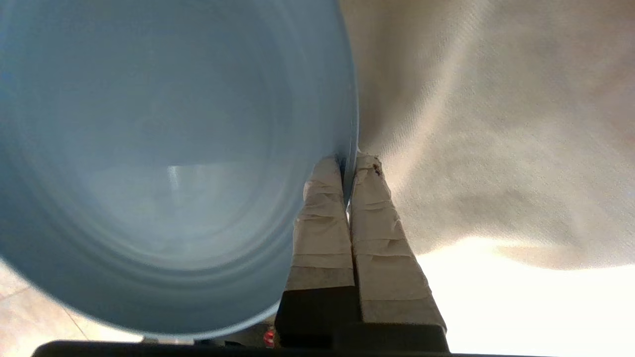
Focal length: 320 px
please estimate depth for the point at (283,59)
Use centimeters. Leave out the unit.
15.1

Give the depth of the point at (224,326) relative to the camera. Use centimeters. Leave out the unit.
17.1

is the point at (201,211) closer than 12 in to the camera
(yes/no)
yes

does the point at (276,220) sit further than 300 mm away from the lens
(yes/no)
no

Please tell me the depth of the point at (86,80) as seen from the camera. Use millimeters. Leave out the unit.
173

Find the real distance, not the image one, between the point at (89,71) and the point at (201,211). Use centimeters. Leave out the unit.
9.7

